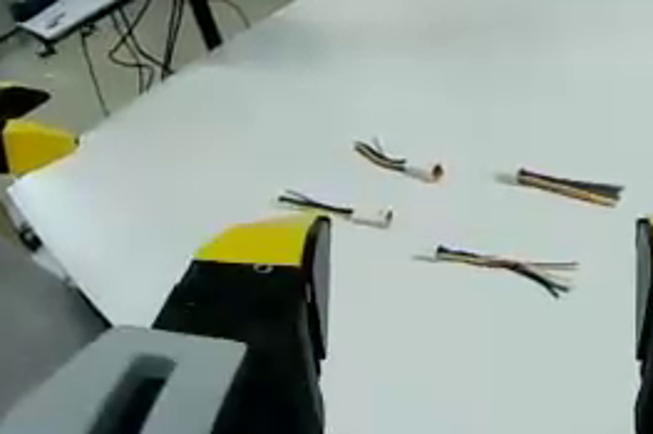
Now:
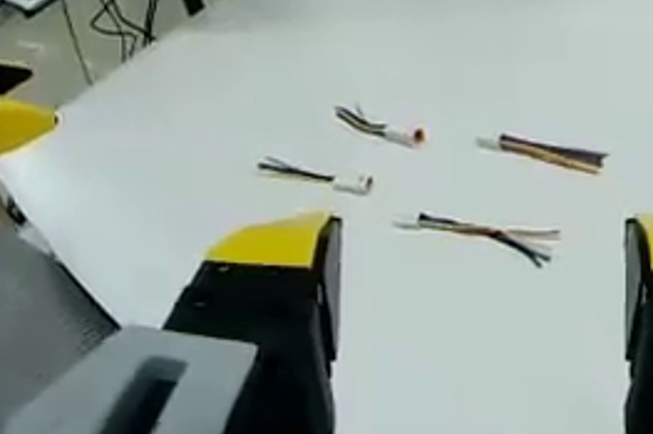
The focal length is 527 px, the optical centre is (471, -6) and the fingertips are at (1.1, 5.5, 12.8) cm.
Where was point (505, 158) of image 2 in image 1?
[523, 192]
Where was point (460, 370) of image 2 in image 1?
[477, 397]
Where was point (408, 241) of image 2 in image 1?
[426, 273]
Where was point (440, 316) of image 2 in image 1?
[458, 345]
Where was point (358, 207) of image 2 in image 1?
[377, 238]
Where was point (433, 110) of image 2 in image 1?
[452, 146]
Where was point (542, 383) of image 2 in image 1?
[557, 409]
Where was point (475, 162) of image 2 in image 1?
[494, 197]
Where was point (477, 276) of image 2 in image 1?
[494, 307]
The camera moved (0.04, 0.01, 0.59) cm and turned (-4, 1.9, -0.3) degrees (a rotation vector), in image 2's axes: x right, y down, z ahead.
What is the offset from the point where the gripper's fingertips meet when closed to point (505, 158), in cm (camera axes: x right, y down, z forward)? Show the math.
Match in image 1: (523, 192)
Lens distortion: small
Without the rotation = (523, 192) rotated by (4, -1.9, 0.3) degrees = (503, 151)
Disparity in y = 151 − 158 = -7 px, too small to triangulate
Estimated depth ≈ 30.8 cm
Right of the camera ≈ 2.0 cm
Down from the camera ≈ 9.9 cm
From the fingertips = (right, down, depth) − fingertips = (2.0, 9.9, 30.8) − (1.1, 5.5, 12.8) = (0.9, 4.4, 18.0) cm
Between the fingers? no
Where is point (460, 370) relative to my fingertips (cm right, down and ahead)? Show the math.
Match in image 1: (477, 397)
Lens distortion: too large to triangulate
Estimated depth ≈ 18.0 cm
Right of the camera ≈ -0.5 cm
Down from the camera ≈ 15.8 cm
From the fingertips = (right, down, depth) − fingertips = (-0.5, 15.8, 18.0) − (1.1, 5.5, 12.8) = (-1.6, 10.3, 5.2) cm
Between the fingers? no
